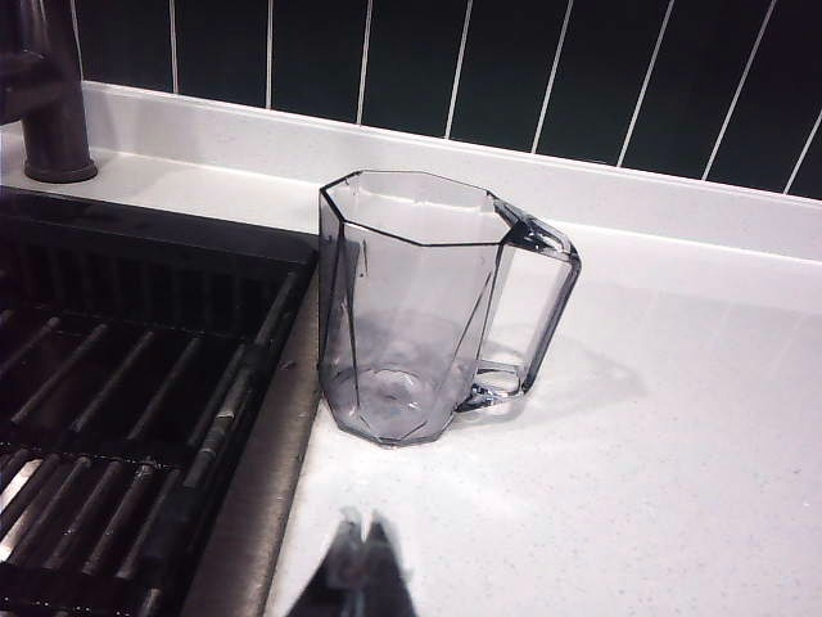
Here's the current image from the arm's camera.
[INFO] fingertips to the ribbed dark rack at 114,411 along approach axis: 19 cm
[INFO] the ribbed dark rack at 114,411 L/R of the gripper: left
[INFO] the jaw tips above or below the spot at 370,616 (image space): above
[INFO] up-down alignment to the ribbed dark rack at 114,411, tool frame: down: 15 cm
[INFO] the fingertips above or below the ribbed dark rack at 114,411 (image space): below
